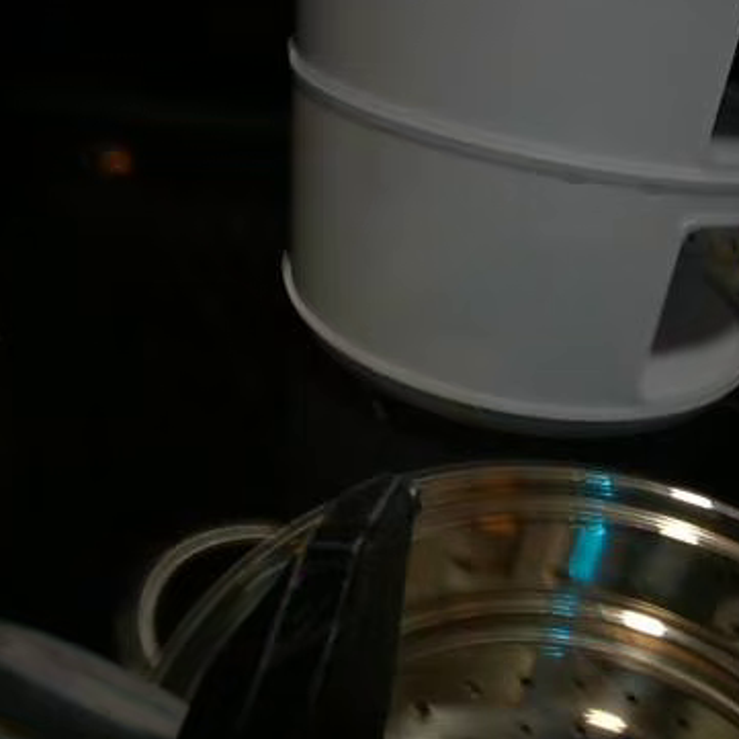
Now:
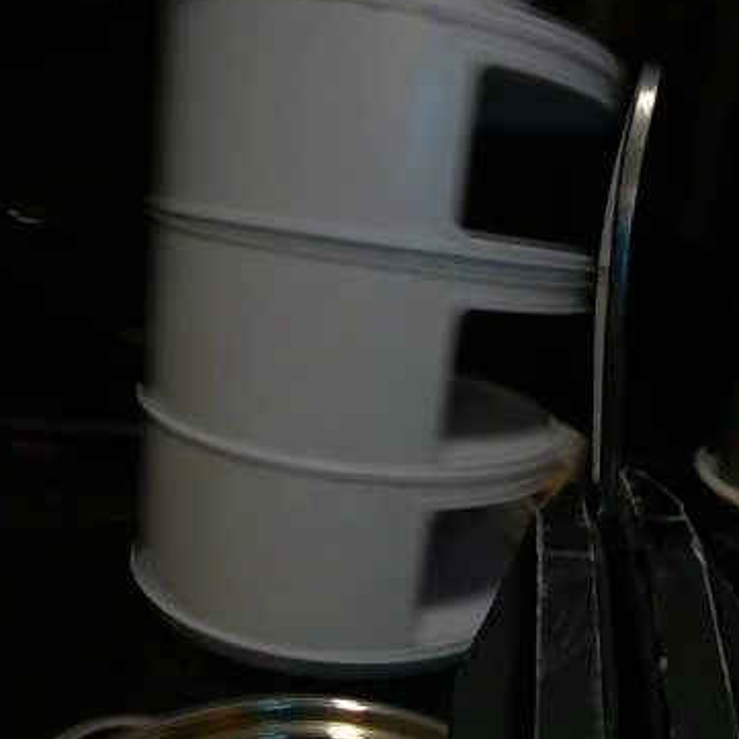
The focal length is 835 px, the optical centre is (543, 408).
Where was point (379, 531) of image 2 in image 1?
[623, 249]
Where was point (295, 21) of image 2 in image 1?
out of view
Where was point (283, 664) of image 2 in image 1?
[502, 404]
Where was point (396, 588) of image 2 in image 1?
[636, 322]
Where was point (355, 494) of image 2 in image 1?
[597, 200]
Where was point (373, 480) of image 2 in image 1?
[622, 182]
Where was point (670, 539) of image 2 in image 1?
on the gripper
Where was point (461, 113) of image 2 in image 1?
out of view
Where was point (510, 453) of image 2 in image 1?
out of view
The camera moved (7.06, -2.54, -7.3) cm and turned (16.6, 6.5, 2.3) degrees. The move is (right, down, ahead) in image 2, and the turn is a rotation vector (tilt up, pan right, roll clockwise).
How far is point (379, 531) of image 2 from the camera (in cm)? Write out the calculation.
Match in image 1: (623, 249)
Lens distortion: small
Without the rotation = (623, 249) rotated by (-16.6, -6.5, -2.3) degrees = (525, 492)
Disparity in x = 525 - 379 = 146 px
Pixels from centre = 525 - 543 = -18 px
Depth = (focal length * move right - pixels from centre * move ahead) / disparity = (835 * 7.06 - (-18) * (-7.3)) / 146 = (5895.1 - 131.4) / 146 = 5763.7 / 146 = 39.5 cm
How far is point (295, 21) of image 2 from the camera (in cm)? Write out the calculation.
Match in image 1: out of view, so can't triangulate
Estimated depth ≈ 34.8 cm
